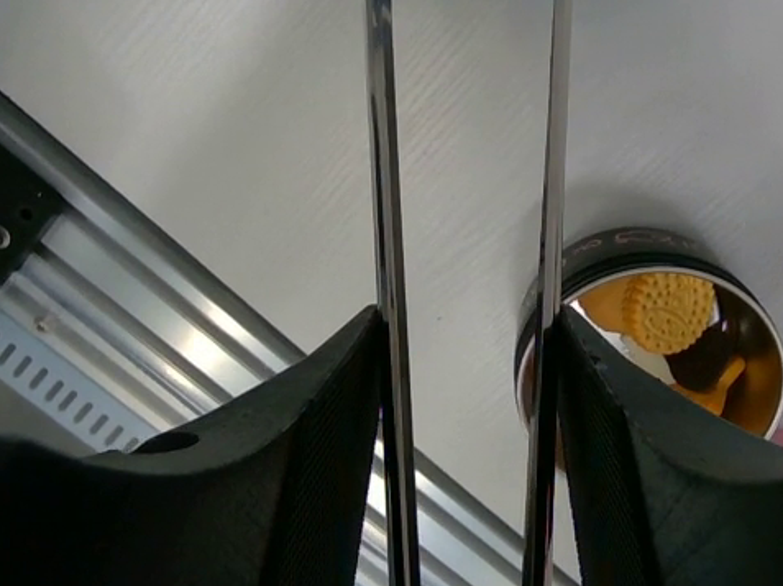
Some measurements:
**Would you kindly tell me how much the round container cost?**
I'm sorry, but the photo can't tell me what the container cost.

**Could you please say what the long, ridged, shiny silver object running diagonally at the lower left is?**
It looks like a metal rail or aluminium frame bar.

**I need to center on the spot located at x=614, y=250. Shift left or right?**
Relative to the end effector, the spot located at x=614, y=250 falls on the right.

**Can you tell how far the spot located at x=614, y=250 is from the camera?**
The spot located at x=614, y=250 appears at a camera distance of 28.9cm.

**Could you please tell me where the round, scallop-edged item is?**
It is inside the round container with the dark outside.

